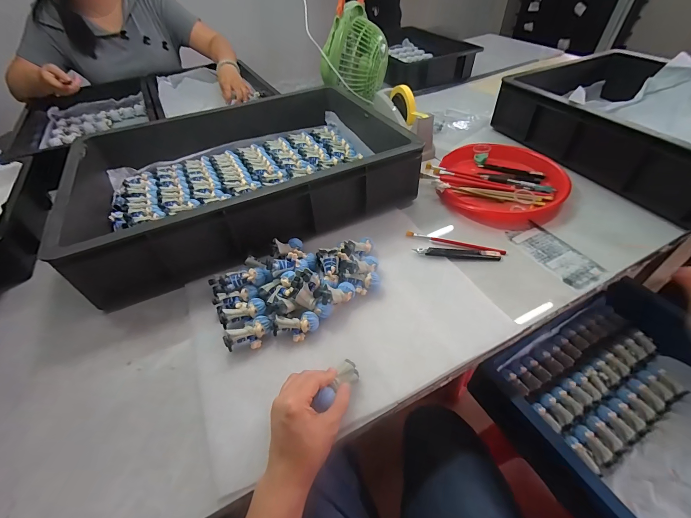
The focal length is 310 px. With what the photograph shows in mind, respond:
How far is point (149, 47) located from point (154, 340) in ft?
3.556

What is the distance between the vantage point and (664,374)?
1.914 ft

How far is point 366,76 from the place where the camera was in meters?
0.836

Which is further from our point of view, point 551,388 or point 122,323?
point 551,388

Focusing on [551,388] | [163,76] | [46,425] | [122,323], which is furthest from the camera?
[163,76]

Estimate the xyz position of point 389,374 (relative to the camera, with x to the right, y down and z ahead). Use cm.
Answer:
(5.6, 14.5, 39.2)

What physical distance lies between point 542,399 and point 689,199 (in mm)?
416

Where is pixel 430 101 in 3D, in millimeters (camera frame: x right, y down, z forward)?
(294, -546, 1080)

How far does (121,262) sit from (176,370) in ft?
0.580

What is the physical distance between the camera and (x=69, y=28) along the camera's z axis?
0.936 meters

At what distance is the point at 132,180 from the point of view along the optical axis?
68.8cm

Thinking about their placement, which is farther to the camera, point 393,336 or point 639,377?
point 639,377

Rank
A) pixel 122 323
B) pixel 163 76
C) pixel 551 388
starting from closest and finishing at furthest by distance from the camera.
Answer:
pixel 122 323
pixel 551 388
pixel 163 76

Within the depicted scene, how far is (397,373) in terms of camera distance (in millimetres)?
392

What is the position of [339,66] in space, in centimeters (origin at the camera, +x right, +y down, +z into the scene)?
(-1.7, -49.7, 80.4)

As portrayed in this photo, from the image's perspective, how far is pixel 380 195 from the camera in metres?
0.595

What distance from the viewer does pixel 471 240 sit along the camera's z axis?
0.546 metres

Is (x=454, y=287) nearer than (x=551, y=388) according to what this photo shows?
Yes

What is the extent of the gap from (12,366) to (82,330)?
0.276 ft

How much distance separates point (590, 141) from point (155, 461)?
2.919 feet

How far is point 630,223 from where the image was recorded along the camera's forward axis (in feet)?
1.868

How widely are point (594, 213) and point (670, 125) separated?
0.329 meters

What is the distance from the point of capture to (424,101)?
3.556 feet
